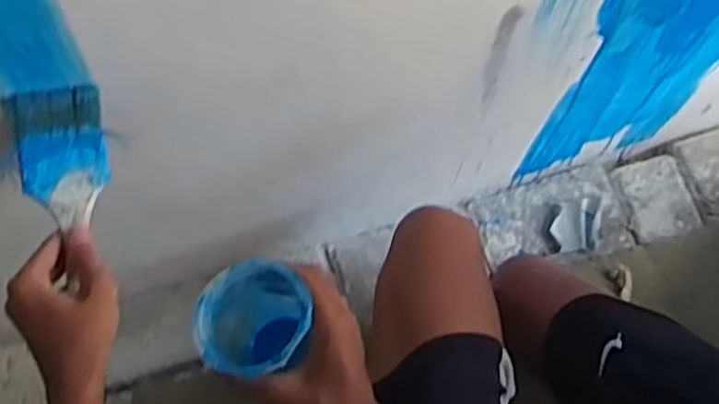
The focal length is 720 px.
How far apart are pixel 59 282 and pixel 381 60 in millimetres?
329

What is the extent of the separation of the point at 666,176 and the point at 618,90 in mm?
296

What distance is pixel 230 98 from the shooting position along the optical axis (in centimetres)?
64.3

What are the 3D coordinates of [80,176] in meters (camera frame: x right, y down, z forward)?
(-0.220, -0.020, 0.571)

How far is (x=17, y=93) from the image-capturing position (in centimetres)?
53.5

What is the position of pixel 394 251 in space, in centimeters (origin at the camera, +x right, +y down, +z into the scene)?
(4.1, 5.7, 83.8)

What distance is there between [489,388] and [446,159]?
0.286 m

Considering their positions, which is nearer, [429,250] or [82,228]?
[82,228]

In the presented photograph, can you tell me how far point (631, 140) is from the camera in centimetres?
107.0

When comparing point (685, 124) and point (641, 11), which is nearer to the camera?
point (641, 11)

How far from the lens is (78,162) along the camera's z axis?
56.9 cm

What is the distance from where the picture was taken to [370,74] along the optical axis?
664 millimetres

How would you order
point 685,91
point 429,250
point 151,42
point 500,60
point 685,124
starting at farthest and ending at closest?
point 685,124, point 685,91, point 429,250, point 500,60, point 151,42

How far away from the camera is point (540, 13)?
0.649 m

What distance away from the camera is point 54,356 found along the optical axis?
524 millimetres

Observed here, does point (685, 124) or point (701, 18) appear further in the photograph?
point (685, 124)

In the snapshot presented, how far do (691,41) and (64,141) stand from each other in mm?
659

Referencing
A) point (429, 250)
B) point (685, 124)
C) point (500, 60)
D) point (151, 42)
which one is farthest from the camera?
point (685, 124)

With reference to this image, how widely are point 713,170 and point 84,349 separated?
95.0 cm

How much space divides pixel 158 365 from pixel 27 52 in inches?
23.70

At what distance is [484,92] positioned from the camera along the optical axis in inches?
29.96

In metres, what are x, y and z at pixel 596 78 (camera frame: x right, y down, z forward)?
(0.267, -0.139, 0.815)

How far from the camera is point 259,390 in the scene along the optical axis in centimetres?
55.8
